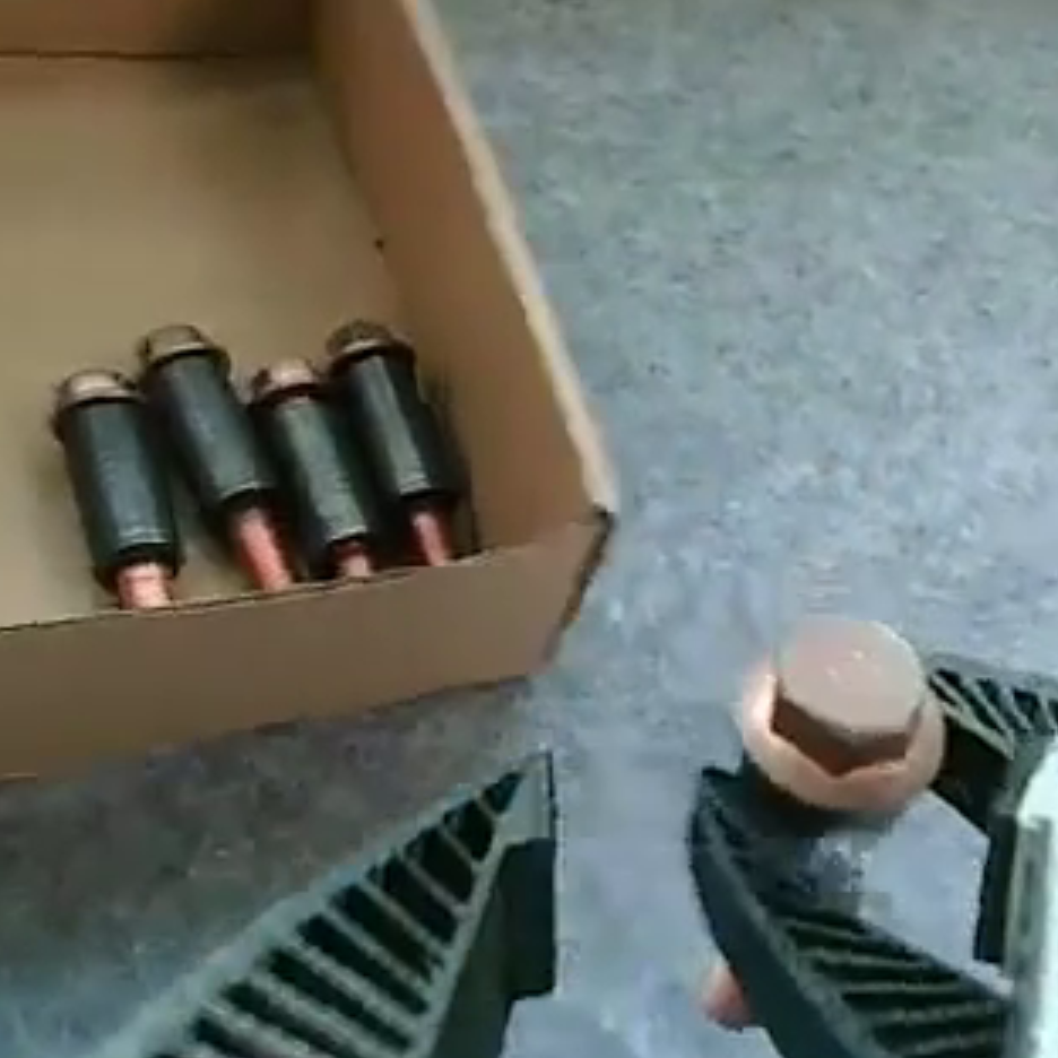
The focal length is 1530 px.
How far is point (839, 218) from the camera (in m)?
0.416
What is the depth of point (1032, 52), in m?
0.477
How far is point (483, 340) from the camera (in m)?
0.307
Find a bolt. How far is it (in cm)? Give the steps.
Pixel: (849, 703)
Edge pixels: (776, 691), (931, 703)
Apparent size = sqrt((931 - 776)^2 + (703 - 691)^2) = 155 px
Real size ≈ 1.5 cm
Depth = focal length * real size / apparent size = 1530 * 1.5 / 155 = 14.8 cm
